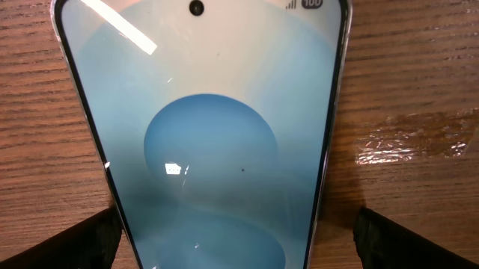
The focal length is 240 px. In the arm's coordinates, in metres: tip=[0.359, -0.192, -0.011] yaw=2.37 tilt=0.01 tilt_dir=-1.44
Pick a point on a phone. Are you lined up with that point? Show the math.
Phone: at (206, 75)
Where the gripper would land: (237, 220)
Gap right in the picture ≈ -0.009 m
Gap up in the picture ≈ 0.057 m
Picture right, in the arm's axes = (cos(yaw), sin(yaw)) = (cos(2.37), sin(2.37)) = (-0.717, 0.697)
Picture up, in the arm's axes = (-sin(yaw), cos(yaw)) = (-0.697, -0.717)
Move = gap right × picture right + gap up × picture up = -0.009 × (-0.717, 0.697) + 0.057 × (-0.697, -0.717) = (-0.033, -0.047) m
New position = tip + move = (0.359, -0.192) + (-0.033, -0.047) = (0.326, -0.239) m
Distance to move = √((-0.033)² + (-0.047)²) = 0.057 m
Lined up (within 0.02 m)? 0.057 ≥ 0.02, so no
